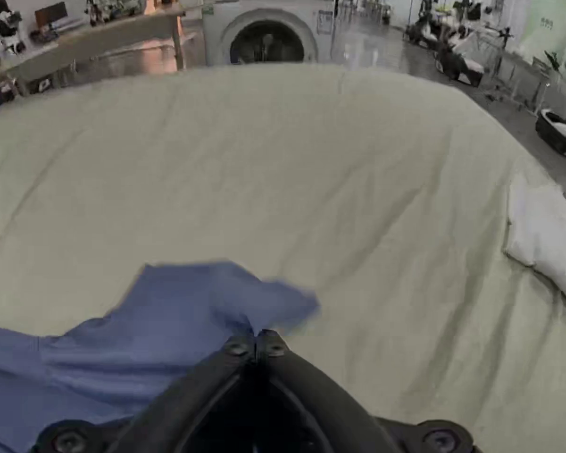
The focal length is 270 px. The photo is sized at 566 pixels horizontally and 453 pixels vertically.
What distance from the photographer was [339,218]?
29.6cm

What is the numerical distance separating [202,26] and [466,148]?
1.15 m

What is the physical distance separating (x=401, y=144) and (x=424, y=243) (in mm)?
205

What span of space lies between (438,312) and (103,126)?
1.979 feet

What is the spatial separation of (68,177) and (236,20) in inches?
41.27

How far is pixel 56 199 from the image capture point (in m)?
0.29

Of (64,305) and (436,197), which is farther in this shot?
(436,197)

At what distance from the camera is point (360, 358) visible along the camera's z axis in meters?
0.20

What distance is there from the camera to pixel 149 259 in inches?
9.75

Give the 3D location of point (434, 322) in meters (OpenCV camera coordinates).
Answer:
(0.144, 0.090, 0.220)

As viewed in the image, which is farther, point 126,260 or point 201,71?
point 201,71

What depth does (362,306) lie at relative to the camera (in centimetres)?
23.0

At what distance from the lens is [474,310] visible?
0.740 feet

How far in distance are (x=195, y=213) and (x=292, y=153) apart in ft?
0.54

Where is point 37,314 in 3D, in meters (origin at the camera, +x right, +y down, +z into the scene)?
(-0.250, 0.097, 0.189)

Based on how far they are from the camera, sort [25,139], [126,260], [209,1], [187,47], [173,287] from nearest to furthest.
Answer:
[173,287] → [126,260] → [25,139] → [209,1] → [187,47]

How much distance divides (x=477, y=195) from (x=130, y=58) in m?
4.27

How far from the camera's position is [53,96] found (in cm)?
57.1

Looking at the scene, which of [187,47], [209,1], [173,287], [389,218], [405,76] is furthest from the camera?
[187,47]

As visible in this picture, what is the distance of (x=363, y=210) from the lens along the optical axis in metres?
0.30

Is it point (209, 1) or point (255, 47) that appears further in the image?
point (255, 47)

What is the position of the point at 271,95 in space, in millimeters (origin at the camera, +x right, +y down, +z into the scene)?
(-19, -266, 502)

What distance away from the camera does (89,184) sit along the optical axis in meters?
0.31
